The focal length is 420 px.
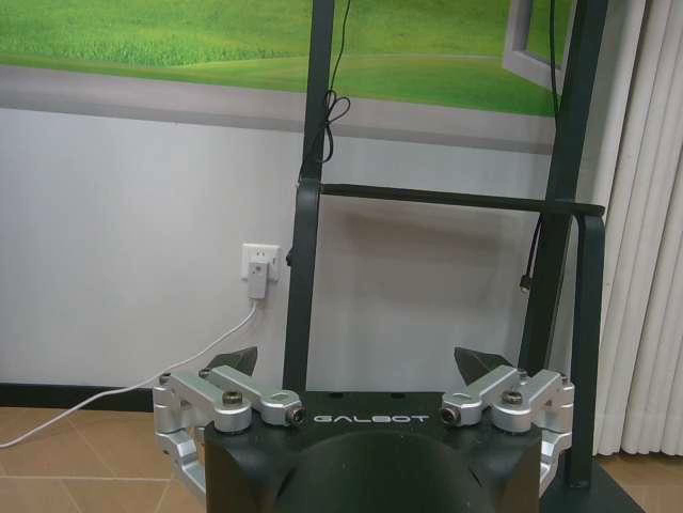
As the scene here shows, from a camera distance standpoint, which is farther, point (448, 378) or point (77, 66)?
point (448, 378)

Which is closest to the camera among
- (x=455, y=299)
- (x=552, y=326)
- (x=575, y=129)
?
(x=575, y=129)

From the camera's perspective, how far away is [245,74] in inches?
35.34

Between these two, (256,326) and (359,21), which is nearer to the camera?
(359,21)

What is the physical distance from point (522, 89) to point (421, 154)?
27.5 cm

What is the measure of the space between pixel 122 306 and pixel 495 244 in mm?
904

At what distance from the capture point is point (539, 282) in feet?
2.934

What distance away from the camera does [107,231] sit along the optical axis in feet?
3.087

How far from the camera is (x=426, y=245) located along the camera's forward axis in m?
1.002

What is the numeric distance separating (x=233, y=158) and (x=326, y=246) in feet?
0.946

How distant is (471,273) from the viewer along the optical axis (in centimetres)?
102.4

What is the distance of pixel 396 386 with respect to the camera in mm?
1067

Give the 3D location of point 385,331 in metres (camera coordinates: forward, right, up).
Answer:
(1.038, 0.121, -0.177)

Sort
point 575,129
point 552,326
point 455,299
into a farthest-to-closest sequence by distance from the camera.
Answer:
point 455,299, point 552,326, point 575,129

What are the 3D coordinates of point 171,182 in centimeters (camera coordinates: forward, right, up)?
(93.0, -37.0, 17.5)

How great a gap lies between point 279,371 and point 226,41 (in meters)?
0.762

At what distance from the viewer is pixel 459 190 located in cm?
98.0

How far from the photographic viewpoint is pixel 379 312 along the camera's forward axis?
1.027 metres

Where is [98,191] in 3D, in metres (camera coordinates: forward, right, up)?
(0.923, -0.530, 0.153)

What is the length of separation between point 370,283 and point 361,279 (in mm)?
26

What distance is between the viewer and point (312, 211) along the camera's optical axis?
0.724 m

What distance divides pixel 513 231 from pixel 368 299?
39.0 centimetres
